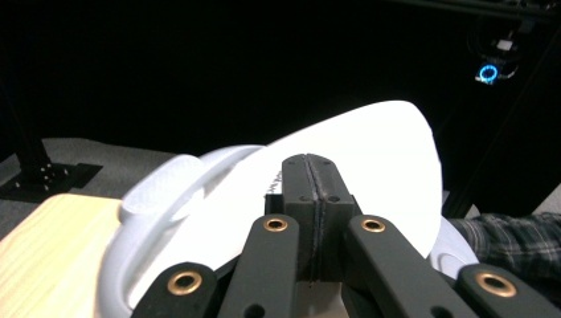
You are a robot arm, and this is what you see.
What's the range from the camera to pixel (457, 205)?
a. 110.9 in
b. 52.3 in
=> b.
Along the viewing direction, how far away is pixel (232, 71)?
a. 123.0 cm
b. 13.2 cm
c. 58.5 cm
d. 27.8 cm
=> a.
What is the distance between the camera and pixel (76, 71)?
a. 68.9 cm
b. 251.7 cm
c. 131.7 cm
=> c.
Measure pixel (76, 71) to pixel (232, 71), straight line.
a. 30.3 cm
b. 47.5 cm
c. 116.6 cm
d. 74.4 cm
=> d.
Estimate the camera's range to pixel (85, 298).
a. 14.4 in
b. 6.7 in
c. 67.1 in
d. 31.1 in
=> a.
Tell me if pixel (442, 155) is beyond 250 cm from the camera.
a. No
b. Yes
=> a.
